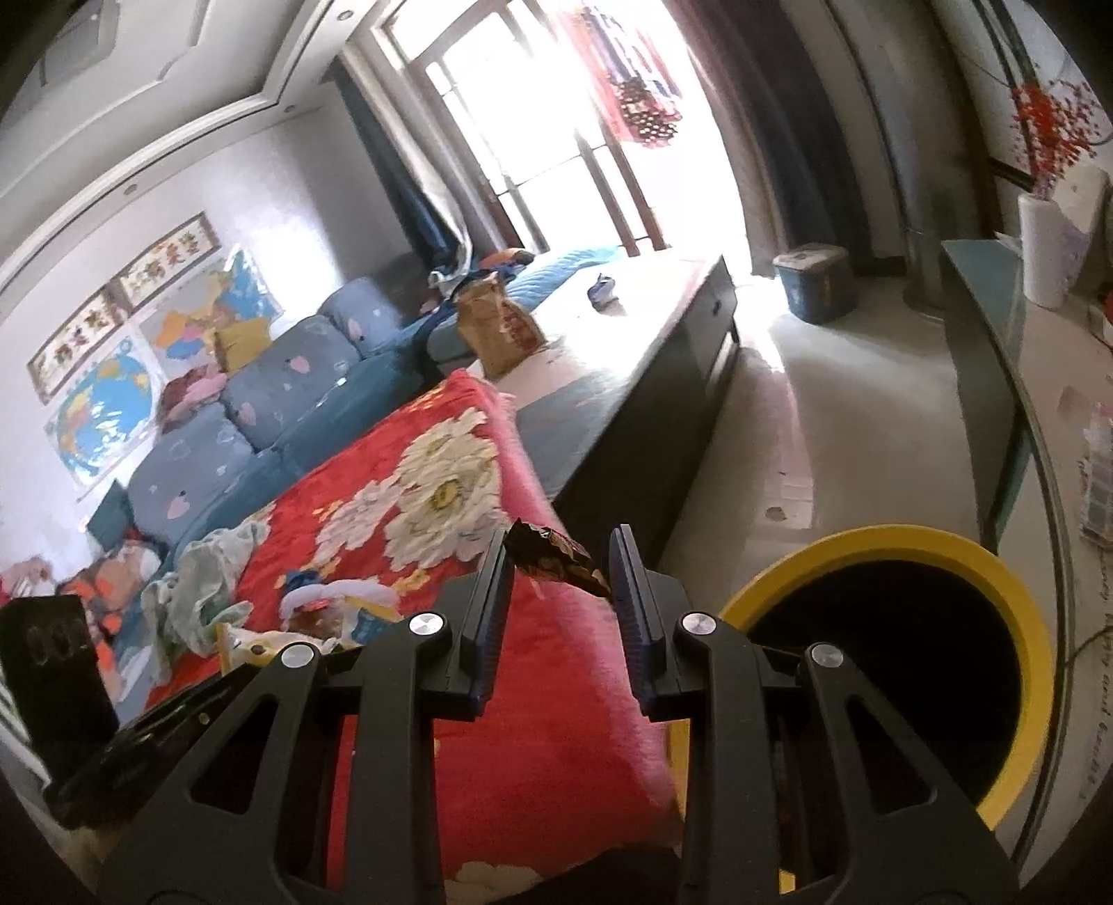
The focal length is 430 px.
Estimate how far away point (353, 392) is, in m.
2.093
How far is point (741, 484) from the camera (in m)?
1.030
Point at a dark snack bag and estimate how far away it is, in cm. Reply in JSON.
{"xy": [542, 554], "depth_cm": 11.8}
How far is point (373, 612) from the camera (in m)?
0.312
